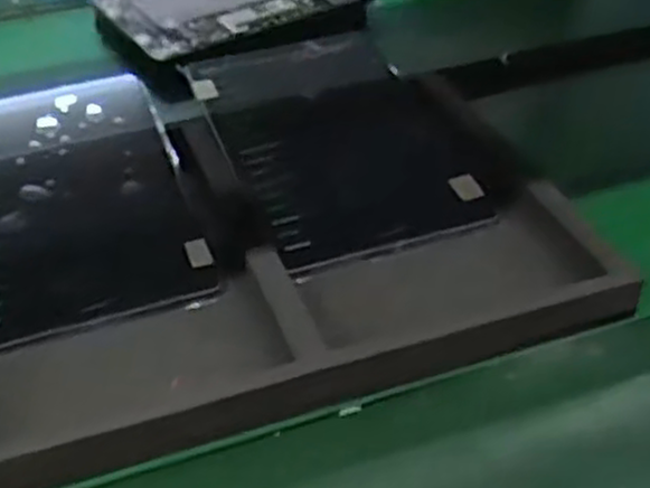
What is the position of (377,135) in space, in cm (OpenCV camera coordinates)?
(4.1, -8.4, 66.9)

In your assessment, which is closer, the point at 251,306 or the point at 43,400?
the point at 43,400

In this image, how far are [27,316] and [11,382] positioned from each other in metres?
0.062

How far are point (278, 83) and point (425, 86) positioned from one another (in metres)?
0.125

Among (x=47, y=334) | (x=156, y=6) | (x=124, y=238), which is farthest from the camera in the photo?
(x=156, y=6)

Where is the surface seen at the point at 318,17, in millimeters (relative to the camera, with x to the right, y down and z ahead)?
(-7, -223, 847)

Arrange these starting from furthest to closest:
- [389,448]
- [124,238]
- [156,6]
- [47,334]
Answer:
[156,6] → [124,238] → [47,334] → [389,448]

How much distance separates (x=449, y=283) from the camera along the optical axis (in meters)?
0.564

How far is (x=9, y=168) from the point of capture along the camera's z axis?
624 mm

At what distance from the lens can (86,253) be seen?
0.574 meters

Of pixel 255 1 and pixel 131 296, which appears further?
pixel 255 1

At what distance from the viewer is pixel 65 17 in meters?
0.912

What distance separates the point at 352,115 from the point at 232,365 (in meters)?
0.263

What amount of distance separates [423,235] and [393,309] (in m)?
0.070

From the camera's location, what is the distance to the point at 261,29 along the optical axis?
827 millimetres

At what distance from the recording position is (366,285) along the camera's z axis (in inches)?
22.29

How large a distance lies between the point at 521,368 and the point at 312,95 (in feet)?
0.975

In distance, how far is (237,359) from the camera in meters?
0.504

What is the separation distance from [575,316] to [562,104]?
28.3cm

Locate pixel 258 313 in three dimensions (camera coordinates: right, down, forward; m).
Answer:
(-0.041, 0.043, 0.530)

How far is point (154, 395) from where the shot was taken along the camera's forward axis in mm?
484

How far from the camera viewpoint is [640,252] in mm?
605
